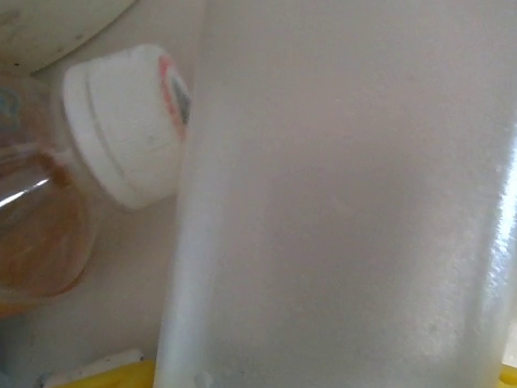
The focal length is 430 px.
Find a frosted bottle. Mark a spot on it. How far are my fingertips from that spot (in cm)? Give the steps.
Where the fingertips would meet: at (307, 382), depth ≈ 9.4 cm
Frosted bottle: at (354, 204), depth ≈ 6.6 cm
Ahead = object depth - fingertip depth = 6.6 - 9.4 = -2.8 cm
Right of the fingertips ≈ 0.7 cm
Down from the fingertips ≈ -3.8 cm
Straight-line distance = √(ahead² + right² + down²) = √((-2.8)² + 0.7² + (-3.8)²) = 4.8 cm
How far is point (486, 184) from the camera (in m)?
0.066
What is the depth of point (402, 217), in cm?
6.5
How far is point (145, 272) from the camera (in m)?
0.118
